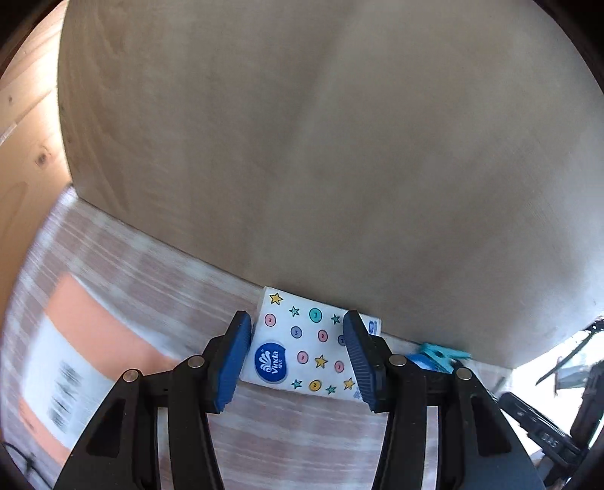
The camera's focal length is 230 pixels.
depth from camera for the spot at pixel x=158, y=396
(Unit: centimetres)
roughly 6.2 cm
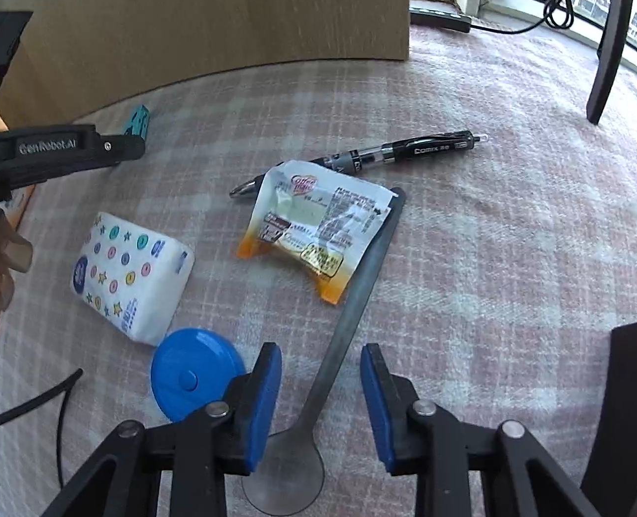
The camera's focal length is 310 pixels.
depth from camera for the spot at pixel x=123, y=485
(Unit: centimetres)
roughly 4.2 cm
